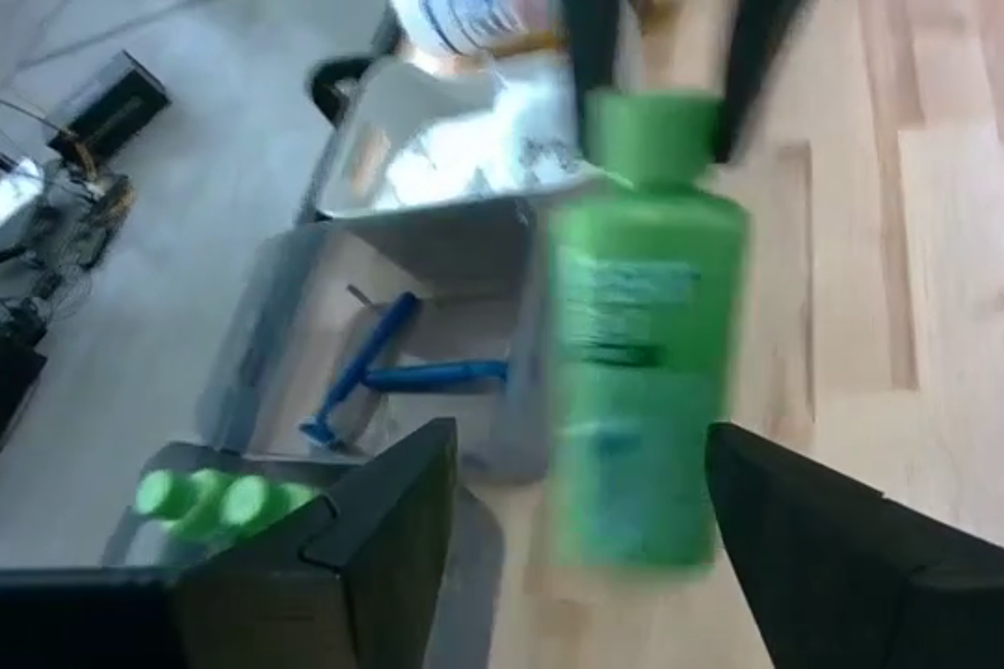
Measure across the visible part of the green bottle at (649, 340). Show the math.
True size: about 8.8 cm
Edge pixels: (649, 93), (649, 565)
Size in pixels = 565 - 93 = 472 px
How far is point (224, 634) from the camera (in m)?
0.039
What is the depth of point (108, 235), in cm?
251.7
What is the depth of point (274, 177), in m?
2.189
